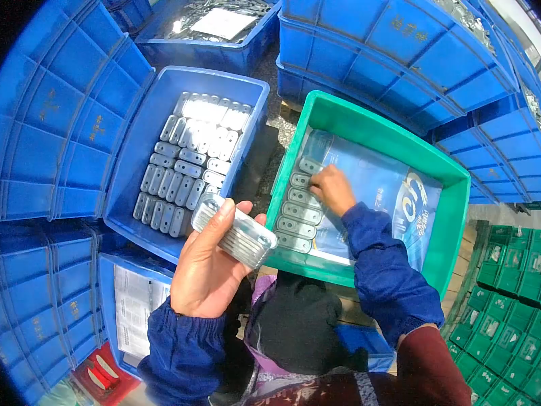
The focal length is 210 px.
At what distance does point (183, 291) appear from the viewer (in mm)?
168

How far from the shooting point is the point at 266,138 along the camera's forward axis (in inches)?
26.23

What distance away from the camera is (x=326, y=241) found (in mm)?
498

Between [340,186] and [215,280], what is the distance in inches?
11.89

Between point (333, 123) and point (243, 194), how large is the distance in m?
0.377

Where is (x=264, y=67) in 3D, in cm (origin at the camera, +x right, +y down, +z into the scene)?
(-3.8, -61.6, 80.8)

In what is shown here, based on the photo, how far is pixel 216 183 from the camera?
0.611m

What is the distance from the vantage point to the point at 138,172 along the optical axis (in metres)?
0.611

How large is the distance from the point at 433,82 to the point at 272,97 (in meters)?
0.650

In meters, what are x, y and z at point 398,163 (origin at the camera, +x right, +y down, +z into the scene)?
(0.341, -0.112, 0.477)

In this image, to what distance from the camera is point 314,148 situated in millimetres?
503

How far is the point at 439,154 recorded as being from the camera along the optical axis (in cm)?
34.7

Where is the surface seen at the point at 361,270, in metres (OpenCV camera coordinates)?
(0.163, 0.122, 0.338)

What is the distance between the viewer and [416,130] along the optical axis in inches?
20.06

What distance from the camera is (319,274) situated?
35.1cm
